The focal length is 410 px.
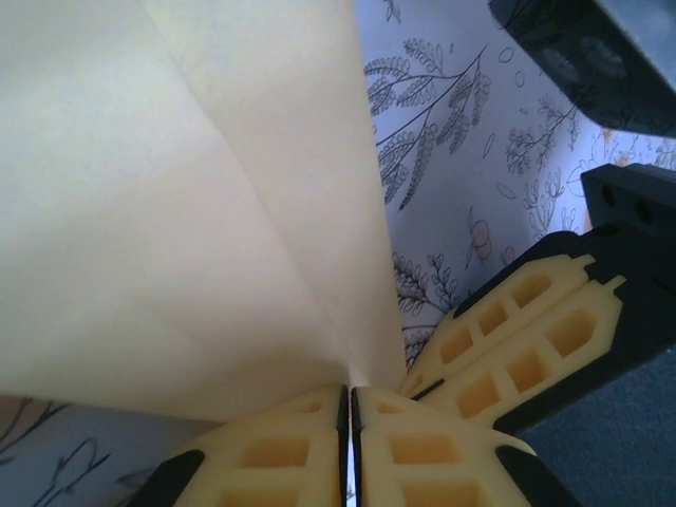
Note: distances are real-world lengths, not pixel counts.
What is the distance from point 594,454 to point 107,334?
8.5cm

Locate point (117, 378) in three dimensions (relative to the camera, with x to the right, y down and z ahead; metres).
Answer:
(-0.036, 0.020, 0.066)

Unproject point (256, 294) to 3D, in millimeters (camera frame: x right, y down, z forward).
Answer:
(-16, 8, 79)

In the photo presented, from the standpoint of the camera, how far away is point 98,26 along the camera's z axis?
64 mm

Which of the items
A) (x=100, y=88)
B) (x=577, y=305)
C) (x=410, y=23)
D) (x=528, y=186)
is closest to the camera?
(x=100, y=88)

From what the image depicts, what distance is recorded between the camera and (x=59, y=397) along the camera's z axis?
62 millimetres

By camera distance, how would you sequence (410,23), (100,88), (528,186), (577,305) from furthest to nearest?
(528,186)
(410,23)
(577,305)
(100,88)

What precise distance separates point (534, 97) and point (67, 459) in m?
0.18

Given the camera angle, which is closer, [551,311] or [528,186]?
[551,311]

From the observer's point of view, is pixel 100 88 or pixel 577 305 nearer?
pixel 100 88

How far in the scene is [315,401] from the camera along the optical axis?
0.08 meters

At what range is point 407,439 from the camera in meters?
0.07

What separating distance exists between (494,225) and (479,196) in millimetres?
14

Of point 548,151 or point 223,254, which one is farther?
point 548,151

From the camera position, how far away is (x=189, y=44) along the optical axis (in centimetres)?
7.3

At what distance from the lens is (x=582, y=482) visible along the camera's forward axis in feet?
0.24

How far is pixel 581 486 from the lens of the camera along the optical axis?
0.243 ft

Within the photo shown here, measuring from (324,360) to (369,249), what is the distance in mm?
29

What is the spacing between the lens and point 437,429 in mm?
69

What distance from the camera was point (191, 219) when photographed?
0.237ft

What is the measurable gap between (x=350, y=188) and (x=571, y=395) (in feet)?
0.20

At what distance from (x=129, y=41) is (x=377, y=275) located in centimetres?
7.1

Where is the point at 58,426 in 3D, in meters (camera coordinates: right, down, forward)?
(-0.043, 0.026, 0.063)
